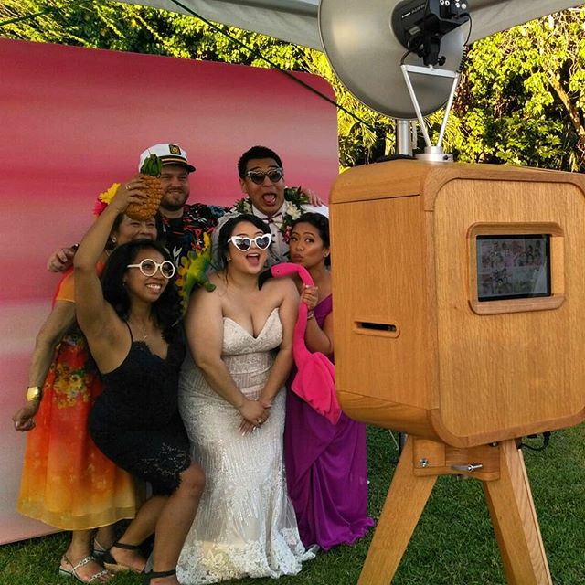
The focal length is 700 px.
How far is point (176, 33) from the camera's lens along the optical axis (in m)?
10.6

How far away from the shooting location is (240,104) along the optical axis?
393 cm

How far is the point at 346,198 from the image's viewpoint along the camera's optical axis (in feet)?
5.50

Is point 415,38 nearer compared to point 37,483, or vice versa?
point 415,38

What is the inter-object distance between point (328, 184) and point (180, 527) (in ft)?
7.72

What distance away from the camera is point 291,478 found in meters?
3.13

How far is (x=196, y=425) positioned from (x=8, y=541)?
1.19 meters

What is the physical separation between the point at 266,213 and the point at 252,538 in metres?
1.59

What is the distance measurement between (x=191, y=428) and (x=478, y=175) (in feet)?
5.87

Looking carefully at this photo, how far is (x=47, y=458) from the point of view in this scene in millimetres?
2988

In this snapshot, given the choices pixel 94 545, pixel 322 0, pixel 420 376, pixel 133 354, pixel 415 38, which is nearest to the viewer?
pixel 420 376

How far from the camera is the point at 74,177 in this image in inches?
134

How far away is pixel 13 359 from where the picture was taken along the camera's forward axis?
3283mm

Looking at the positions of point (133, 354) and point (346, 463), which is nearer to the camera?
point (133, 354)

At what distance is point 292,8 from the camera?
155 inches

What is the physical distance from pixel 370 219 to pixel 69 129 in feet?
7.40

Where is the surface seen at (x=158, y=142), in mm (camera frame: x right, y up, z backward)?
(-700, 786, -3645)

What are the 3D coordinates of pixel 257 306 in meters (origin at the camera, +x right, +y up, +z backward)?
(-0.15, -0.06, -2.88)

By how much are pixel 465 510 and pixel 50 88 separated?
9.34ft

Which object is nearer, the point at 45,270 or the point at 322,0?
the point at 322,0

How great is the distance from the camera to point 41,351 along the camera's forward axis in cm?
280

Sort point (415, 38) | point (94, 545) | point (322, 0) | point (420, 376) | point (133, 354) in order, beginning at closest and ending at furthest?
point (420, 376) < point (415, 38) < point (322, 0) < point (133, 354) < point (94, 545)

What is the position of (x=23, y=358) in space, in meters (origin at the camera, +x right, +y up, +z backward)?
(-1.28, -0.31, -3.30)
